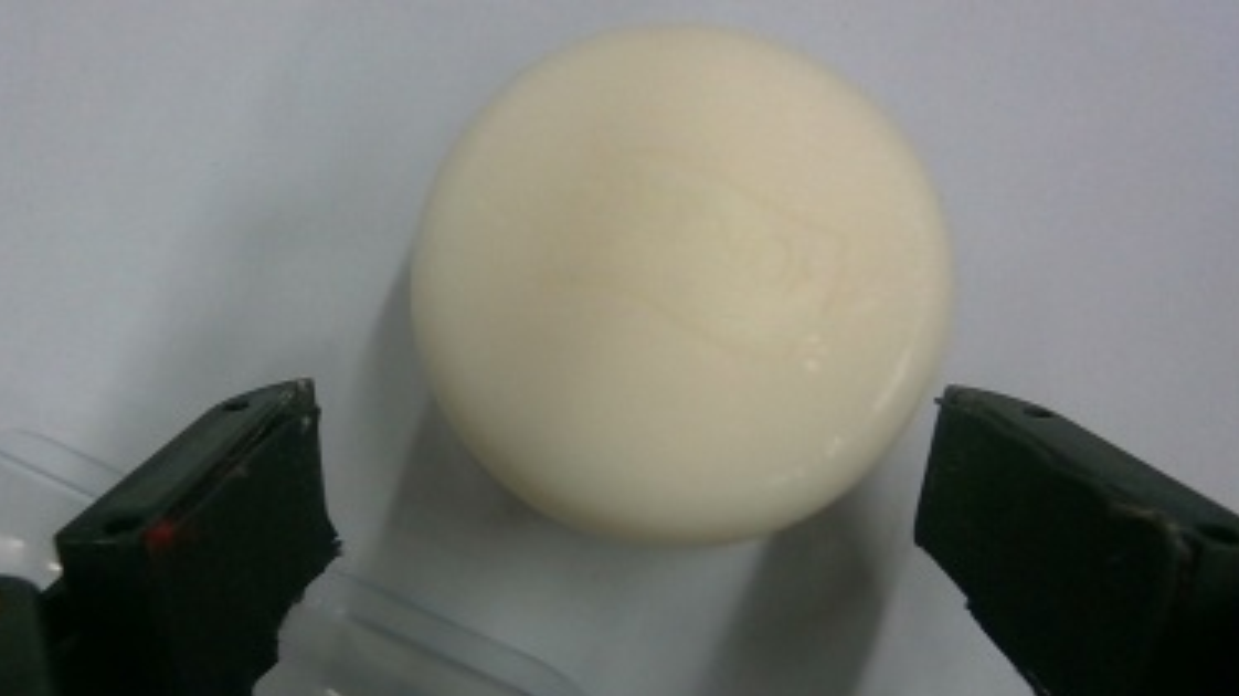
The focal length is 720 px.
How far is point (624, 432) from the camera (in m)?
0.080
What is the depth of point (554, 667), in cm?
11.3
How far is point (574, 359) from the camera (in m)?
0.082
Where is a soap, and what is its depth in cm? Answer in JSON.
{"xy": [677, 283], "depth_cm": 8.1}
